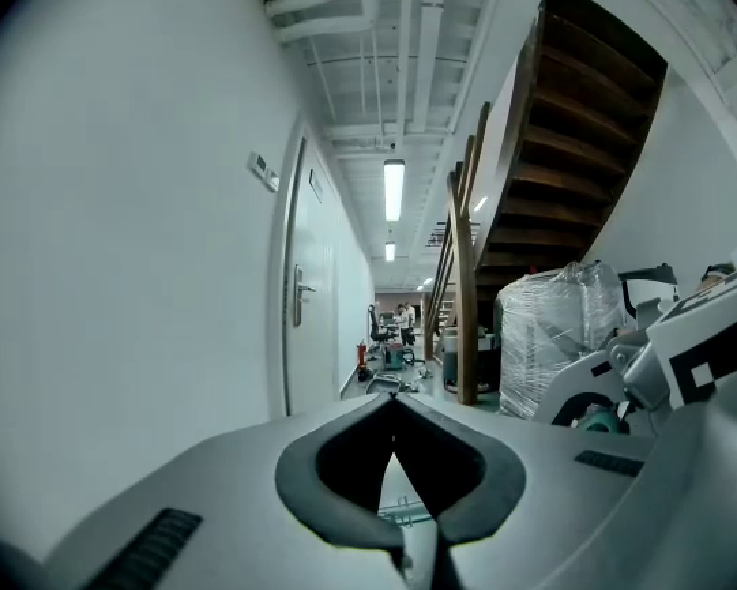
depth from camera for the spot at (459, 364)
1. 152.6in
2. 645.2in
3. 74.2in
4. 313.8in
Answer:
3. 74.2in
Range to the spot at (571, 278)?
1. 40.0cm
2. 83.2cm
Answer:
2. 83.2cm
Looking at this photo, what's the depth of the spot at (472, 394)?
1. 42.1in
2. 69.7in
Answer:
2. 69.7in
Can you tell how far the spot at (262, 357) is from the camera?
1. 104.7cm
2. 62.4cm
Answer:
1. 104.7cm
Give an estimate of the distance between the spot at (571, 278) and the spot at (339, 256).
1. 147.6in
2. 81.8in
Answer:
2. 81.8in
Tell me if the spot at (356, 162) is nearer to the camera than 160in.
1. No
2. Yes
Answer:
2. Yes
